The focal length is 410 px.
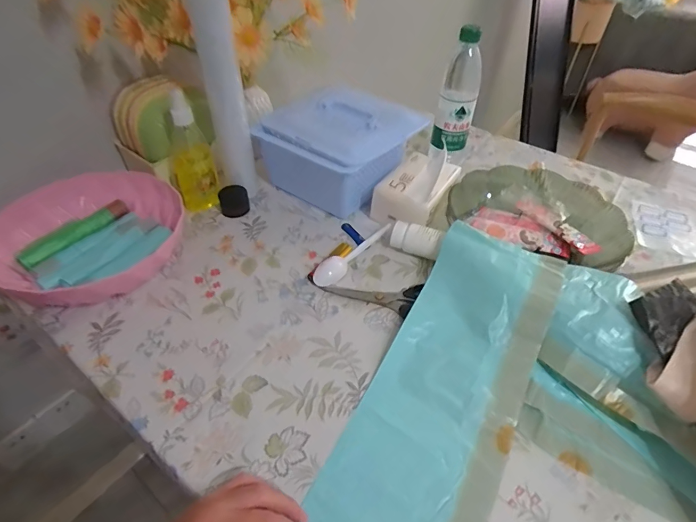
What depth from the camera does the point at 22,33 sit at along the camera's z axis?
47.7cm

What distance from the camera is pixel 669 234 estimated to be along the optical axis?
63.5 cm

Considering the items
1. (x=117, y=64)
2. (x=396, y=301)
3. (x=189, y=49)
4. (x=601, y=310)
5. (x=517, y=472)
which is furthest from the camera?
(x=117, y=64)

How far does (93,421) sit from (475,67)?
1.02 meters

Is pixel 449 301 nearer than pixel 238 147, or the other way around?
pixel 449 301

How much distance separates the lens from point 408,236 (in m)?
0.57

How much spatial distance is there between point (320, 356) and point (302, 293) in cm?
9.8

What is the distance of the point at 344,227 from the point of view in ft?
2.10

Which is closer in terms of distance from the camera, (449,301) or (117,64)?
(449,301)

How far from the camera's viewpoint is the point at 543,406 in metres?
0.42

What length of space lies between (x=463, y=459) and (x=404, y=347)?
12.6 cm

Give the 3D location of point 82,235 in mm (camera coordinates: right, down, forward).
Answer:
(-377, -37, 587)

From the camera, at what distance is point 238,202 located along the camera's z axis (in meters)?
0.65

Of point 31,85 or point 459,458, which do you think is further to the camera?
point 31,85

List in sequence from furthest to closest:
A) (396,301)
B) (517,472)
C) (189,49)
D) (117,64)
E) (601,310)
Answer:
(117,64) → (189,49) → (396,301) → (601,310) → (517,472)

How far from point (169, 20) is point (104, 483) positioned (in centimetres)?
102.5

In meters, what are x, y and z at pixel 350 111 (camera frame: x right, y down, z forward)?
(0.004, -0.237, 0.653)

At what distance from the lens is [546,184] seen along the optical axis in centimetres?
65.7

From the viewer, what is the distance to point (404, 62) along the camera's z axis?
60.12 inches

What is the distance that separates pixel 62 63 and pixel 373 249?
541 millimetres

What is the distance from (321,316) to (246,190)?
0.906 feet

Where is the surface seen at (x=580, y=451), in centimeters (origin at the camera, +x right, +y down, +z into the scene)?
(22.4, 18.3, 39.7)

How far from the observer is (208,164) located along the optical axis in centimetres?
63.7
